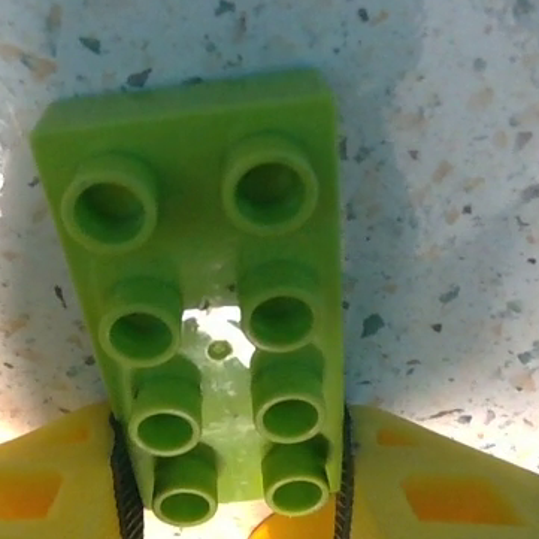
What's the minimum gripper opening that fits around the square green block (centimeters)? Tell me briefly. 3.1 centimetres
